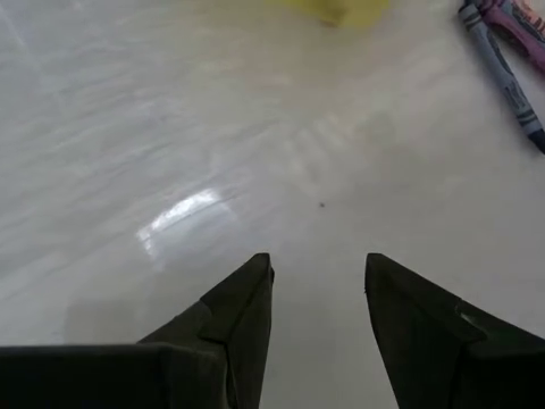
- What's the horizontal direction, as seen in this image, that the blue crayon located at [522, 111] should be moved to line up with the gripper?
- left
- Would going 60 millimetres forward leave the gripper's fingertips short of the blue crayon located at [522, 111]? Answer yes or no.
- yes
